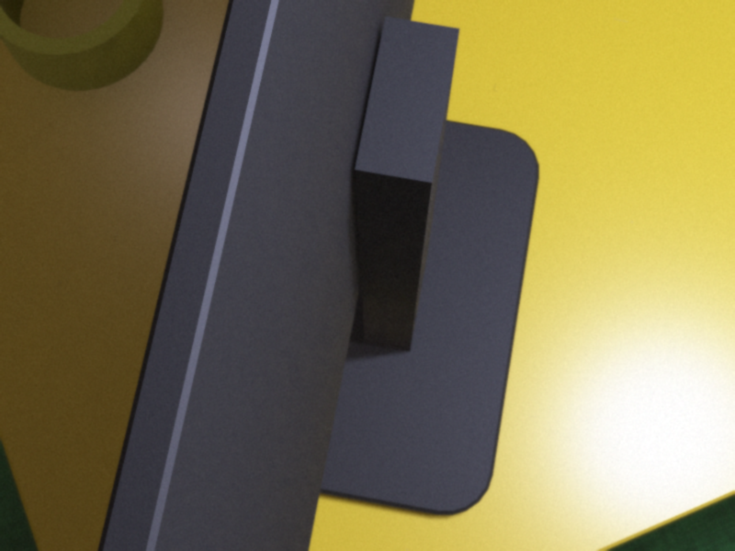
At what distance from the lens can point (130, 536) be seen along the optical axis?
16.7 centimetres

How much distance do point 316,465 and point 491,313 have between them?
0.689 ft

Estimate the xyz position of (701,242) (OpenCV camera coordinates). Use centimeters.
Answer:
(18.8, -1.8, 66.0)

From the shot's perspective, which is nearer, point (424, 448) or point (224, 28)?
point (224, 28)

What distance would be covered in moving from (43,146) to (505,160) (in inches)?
10.47

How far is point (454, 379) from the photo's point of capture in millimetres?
631

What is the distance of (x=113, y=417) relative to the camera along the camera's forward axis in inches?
25.10

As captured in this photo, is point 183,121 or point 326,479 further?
point 183,121

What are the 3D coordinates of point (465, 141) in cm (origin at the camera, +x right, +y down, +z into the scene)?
(5.6, -7.6, 66.7)

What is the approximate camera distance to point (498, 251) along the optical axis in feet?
2.132

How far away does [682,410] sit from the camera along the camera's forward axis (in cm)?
63.6

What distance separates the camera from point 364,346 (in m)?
0.636

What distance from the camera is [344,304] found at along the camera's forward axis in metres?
0.454

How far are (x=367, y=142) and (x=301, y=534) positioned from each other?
0.158 m

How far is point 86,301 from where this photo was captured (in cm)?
65.5

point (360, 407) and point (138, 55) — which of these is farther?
point (138, 55)

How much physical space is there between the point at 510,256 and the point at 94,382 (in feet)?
0.783
